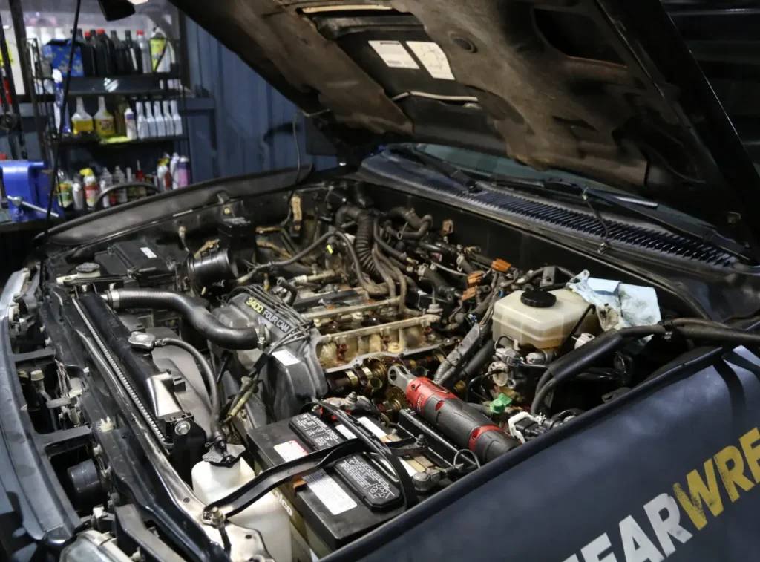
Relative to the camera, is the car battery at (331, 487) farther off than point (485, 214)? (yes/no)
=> no
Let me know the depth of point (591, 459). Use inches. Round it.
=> It's roughly 53 in from the lens.
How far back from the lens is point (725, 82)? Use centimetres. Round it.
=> That's 176 cm.
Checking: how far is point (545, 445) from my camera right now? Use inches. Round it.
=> Looks like 53 in.
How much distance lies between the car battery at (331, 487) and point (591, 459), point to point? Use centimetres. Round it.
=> Roughly 36 cm in a straight line.
